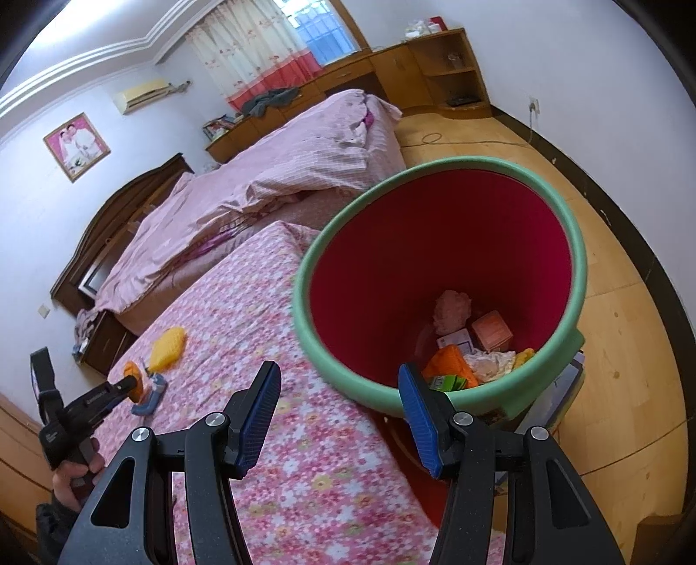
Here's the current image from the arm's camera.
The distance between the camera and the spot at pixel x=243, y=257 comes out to 15.6 inches.
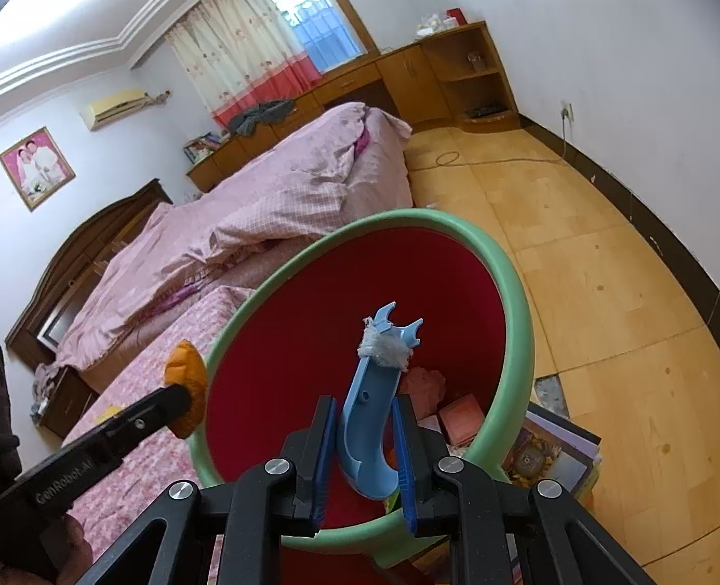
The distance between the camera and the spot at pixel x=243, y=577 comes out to 1.5 inches.
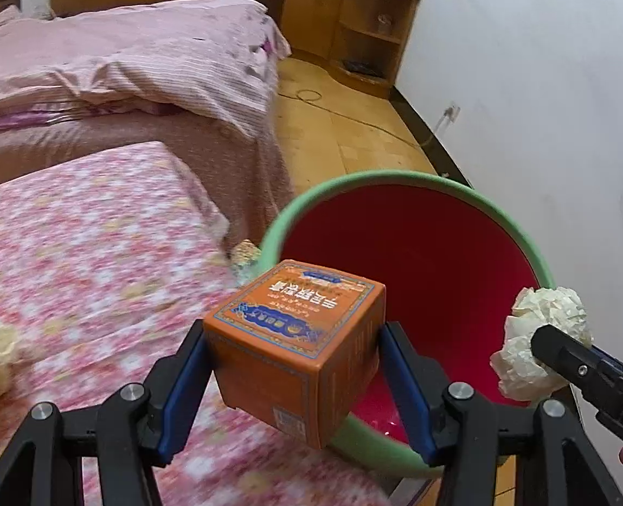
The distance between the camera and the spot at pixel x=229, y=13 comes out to 43.7 inches.
